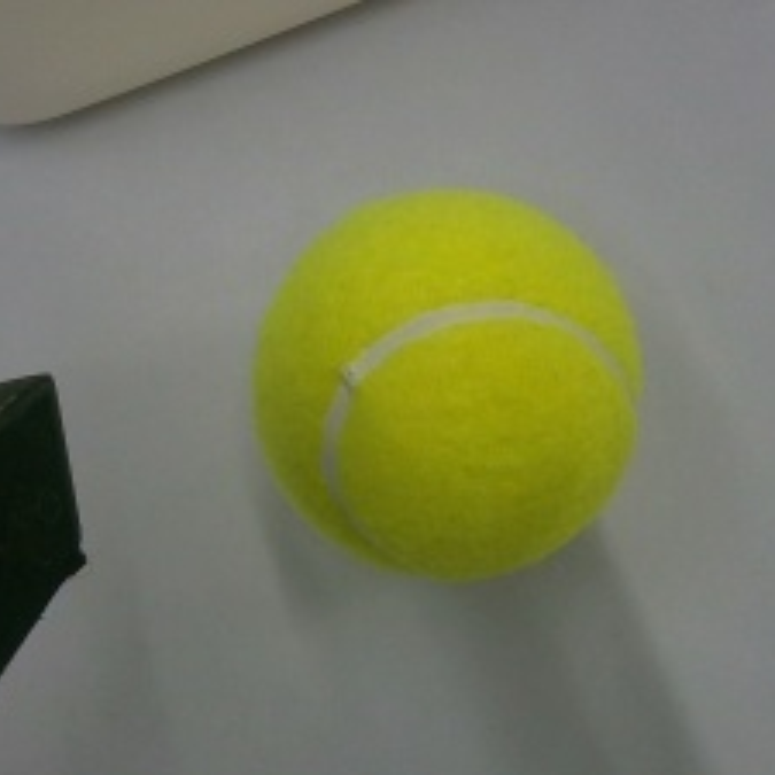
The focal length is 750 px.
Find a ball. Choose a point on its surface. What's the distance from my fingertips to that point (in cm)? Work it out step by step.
Where the fingertips would meet: pixel (447, 456), depth ≈ 11.2 cm
Ball: pixel (452, 384), depth ≈ 10.3 cm
Ahead = object depth - fingertip depth = 10.3 - 11.2 = -0.9 cm
Right of the fingertips ≈ 0.0 cm
Down from the fingertips ≈ -1.0 cm
Straight-line distance = √(ahead² + right² + down²) = √((-0.9)² + 0.0² + (-1.0)²) = 1.3 cm
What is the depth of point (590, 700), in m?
0.148
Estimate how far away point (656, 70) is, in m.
0.192
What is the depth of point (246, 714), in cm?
15.1
